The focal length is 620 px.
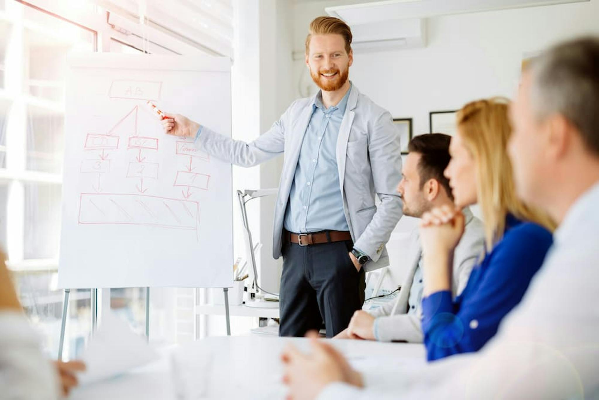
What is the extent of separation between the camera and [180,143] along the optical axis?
2.64 m

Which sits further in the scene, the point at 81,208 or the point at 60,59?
the point at 60,59

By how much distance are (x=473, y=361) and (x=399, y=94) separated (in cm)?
450

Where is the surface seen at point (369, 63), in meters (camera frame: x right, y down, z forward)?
(0.59, -1.15, 5.20)

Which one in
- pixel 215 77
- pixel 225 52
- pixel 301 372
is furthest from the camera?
pixel 225 52

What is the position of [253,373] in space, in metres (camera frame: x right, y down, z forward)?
(-0.09, 0.33, 1.19)

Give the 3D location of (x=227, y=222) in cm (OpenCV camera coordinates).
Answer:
(-31, 9, 265)

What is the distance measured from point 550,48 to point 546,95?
0.23ft

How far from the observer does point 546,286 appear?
71 centimetres

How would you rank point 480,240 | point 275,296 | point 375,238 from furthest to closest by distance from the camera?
point 275,296 > point 375,238 > point 480,240

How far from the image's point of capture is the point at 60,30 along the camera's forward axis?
305cm

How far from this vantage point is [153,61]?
2.71 m

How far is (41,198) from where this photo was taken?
114 inches

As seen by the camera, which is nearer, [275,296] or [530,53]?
[275,296]

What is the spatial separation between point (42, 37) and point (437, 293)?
247 cm

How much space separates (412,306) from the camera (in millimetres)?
1665

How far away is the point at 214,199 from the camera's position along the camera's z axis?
2656mm

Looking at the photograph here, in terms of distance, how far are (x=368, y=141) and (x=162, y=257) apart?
978 mm

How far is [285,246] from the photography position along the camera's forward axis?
8.34 ft

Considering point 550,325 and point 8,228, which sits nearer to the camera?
point 550,325

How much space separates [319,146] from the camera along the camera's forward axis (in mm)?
2516

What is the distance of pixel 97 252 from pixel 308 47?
1221 millimetres

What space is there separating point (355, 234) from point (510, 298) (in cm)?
136
